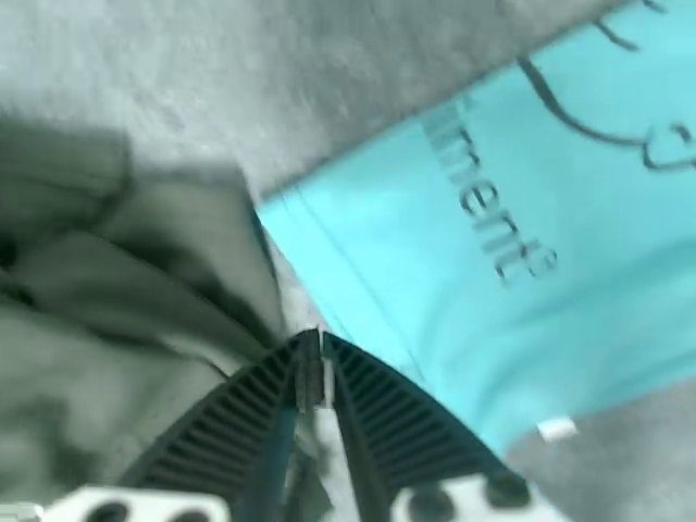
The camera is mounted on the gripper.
distant one of the dark olive shirt near (110, 283), point (572, 401): point (572, 401)
closest to lens, point (375, 266) or point (106, 384): point (106, 384)
point (290, 398) depth estimate (cm): 11.1
Euclidean the teal shirt near (511, 218)–the dark olive shirt near (110, 283) (cm): 14.1
the teal shirt near (511, 218) z distance from camera (cm): 18.2
point (258, 291) depth (cm): 18.4
point (290, 398) ↔ point (106, 384) distance (cm): 7.1
straight-line distance point (572, 401) to point (375, 266) (cm): 10.8
